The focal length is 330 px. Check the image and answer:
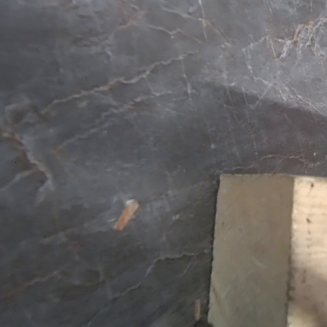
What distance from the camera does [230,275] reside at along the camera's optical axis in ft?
0.348

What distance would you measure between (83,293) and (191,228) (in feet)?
0.112

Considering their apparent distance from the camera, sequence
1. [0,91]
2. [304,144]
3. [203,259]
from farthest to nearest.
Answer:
[304,144], [203,259], [0,91]

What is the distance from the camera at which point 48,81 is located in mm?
101

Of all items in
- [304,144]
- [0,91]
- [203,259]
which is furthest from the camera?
[304,144]

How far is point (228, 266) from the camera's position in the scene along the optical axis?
10.8 centimetres

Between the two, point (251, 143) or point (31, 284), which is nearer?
point (31, 284)

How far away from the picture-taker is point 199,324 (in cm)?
9.2

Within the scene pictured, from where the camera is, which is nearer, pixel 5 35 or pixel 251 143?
pixel 5 35

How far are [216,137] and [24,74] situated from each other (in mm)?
57

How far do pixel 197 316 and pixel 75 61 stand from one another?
0.271 feet

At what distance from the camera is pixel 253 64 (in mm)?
127

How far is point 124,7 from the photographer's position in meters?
0.109

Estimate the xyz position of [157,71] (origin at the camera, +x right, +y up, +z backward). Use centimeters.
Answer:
(-0.1, 2.8, -11.2)

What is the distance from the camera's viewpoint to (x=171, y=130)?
114mm

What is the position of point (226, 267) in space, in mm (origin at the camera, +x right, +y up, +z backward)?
(21, -31, -109)

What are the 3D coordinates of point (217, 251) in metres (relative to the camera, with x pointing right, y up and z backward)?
(0.019, -0.028, -0.115)

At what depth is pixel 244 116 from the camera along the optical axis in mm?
125

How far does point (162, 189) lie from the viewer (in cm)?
11.2

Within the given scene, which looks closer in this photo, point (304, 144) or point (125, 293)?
point (125, 293)

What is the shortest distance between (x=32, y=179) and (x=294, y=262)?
6.9cm

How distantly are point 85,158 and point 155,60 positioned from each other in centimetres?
3.5
